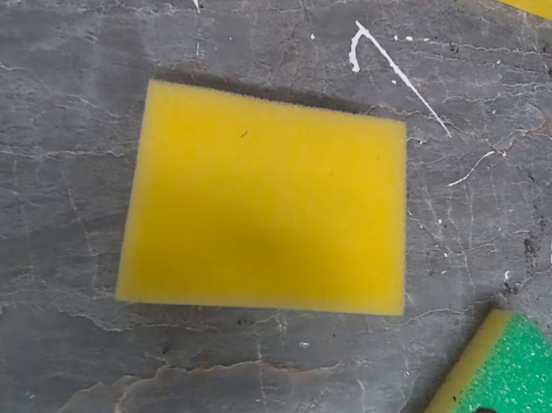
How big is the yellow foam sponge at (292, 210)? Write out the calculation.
Real span ≈ 9.7 cm
Edge pixels: (132, 189), (404, 225)
Span in pixels = √((404 - 132)² + (225 - 189)²) = 274 px
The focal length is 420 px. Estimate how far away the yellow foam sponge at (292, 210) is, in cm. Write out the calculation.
Distance = focal length × real span / span in pixels = 420 × 9.7 / 274 = 14.9 cm
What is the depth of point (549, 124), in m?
0.226
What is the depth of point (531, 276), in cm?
20.5
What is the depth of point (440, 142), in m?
0.206
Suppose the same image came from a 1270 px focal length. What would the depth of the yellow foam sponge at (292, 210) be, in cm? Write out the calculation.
Distance = focal length × real span / span in pixels = 1270 × 9.7 / 274 = 45.0 cm
